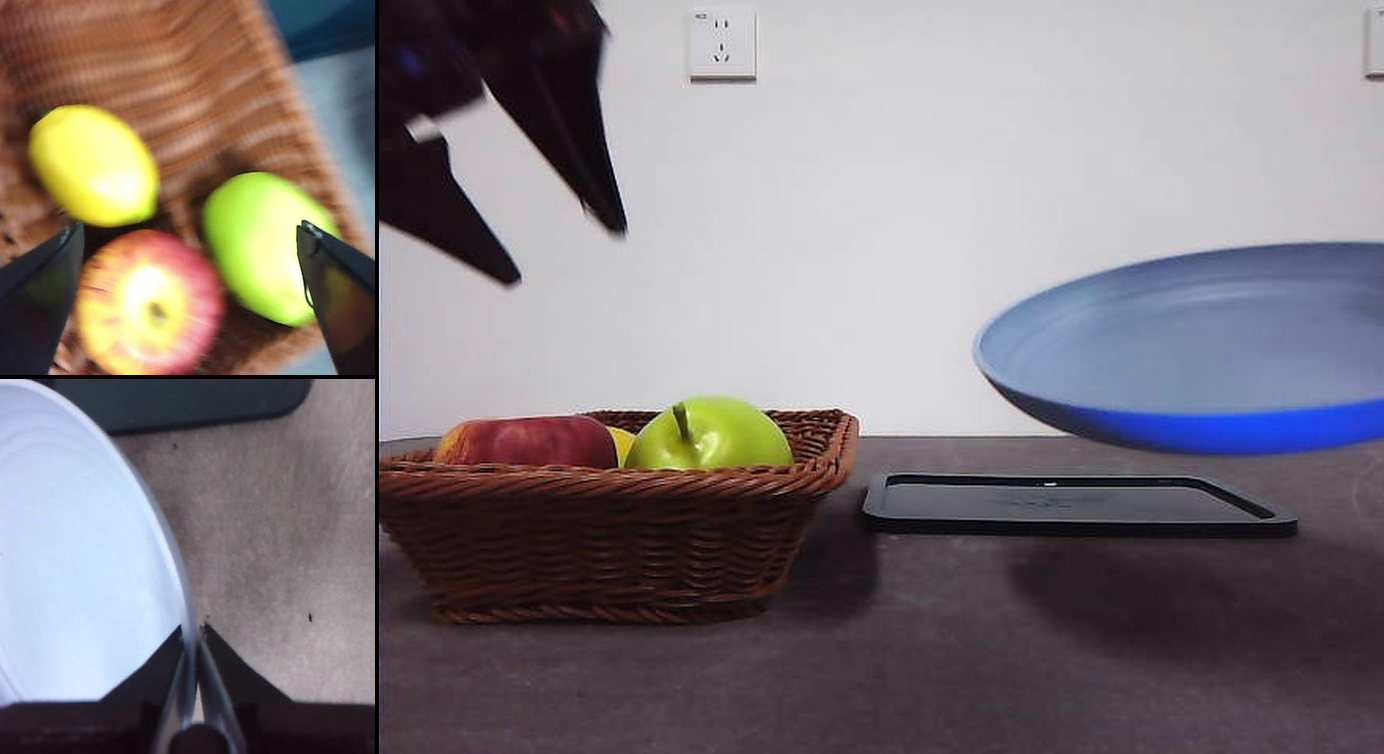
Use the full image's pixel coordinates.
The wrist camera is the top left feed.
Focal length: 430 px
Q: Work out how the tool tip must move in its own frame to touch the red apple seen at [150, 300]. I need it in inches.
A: left by 0.8 inches, down by 2.8 inches, forward by 2.5 inches
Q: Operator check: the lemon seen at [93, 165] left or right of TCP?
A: left
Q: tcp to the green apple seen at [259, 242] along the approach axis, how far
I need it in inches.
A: 3.7 inches
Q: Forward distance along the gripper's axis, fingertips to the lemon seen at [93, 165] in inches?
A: 4.2 inches
